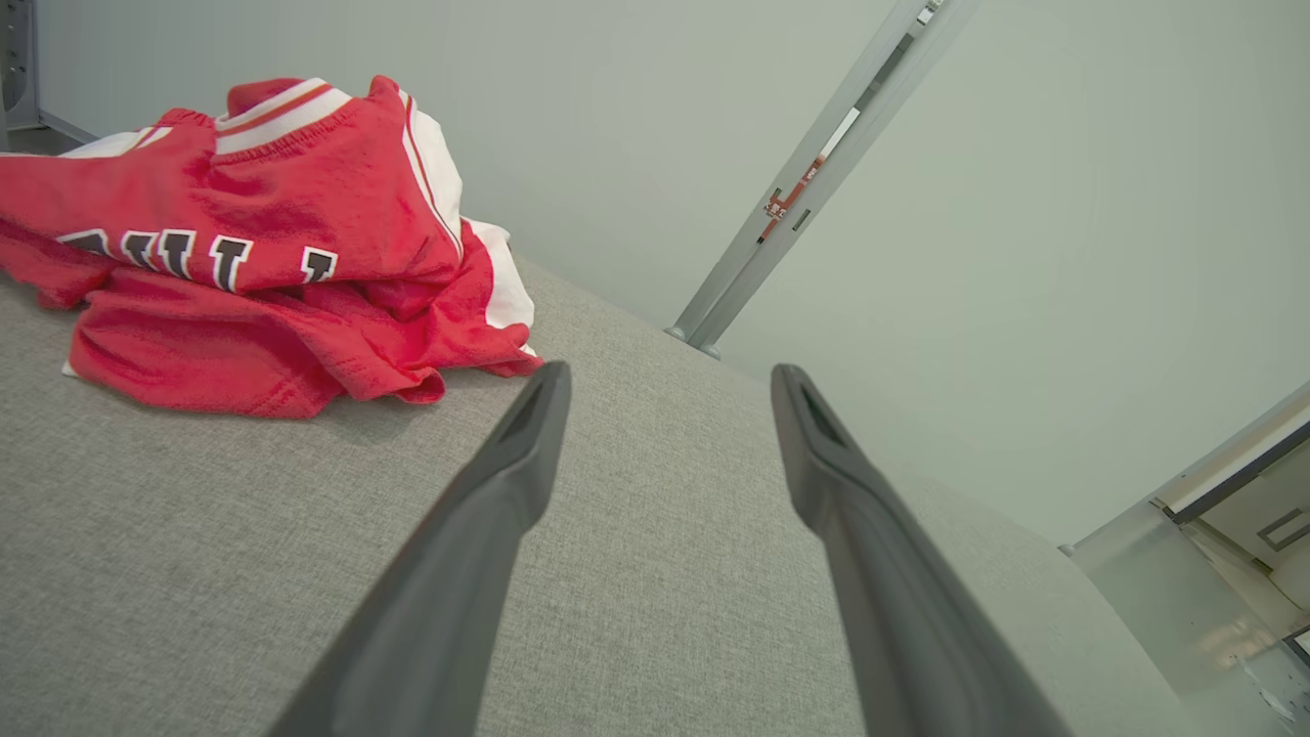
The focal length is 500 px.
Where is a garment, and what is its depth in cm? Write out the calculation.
Location: (266, 249)
Edge pixels: (244, 85), (282, 416)
Size in pixels = sqrt((282 - 244)**2 + (416 - 85)**2) = 333 px
Actual size ~ 14.8 cm
Distance = focal length * actual size / size in pixels = 500 * 14.8 / 333 = 22.2 cm
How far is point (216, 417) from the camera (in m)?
0.201
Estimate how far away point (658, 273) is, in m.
0.757
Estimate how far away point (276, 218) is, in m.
0.205
